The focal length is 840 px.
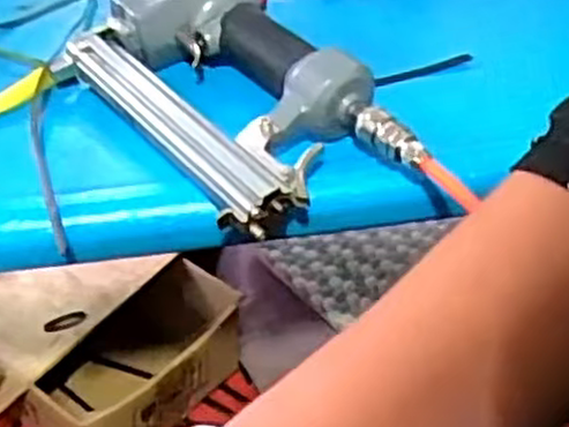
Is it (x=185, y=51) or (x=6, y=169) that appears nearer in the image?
(x=6, y=169)

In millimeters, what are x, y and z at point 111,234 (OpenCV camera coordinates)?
(-105, 13, 512)

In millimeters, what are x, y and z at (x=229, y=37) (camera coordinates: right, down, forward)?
(-39, -124, 589)

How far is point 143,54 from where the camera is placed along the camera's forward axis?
592 mm

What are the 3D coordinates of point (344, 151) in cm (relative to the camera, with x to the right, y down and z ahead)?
(3.9, -4.1, 54.9)

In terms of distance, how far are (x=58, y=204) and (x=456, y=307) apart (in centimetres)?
29.4

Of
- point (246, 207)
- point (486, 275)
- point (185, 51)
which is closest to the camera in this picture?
point (486, 275)

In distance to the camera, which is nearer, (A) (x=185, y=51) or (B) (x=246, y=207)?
(B) (x=246, y=207)

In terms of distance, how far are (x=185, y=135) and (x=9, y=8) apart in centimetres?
27.8

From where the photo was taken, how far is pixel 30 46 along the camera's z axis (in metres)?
0.64

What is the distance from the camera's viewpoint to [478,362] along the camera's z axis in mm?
291

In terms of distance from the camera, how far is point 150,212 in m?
0.52

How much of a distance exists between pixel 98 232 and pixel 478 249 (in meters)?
0.26

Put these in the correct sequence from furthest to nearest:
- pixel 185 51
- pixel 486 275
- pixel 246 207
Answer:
pixel 185 51
pixel 246 207
pixel 486 275

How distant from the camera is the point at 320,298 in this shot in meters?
0.98

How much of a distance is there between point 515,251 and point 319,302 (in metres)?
0.67

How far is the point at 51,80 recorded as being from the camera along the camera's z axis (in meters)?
0.59

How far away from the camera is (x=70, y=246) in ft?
1.67

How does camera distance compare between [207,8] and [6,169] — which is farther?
[207,8]

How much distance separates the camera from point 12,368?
881 mm

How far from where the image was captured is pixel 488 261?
316 millimetres

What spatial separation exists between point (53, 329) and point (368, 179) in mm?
513

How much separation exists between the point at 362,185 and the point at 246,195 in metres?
0.09
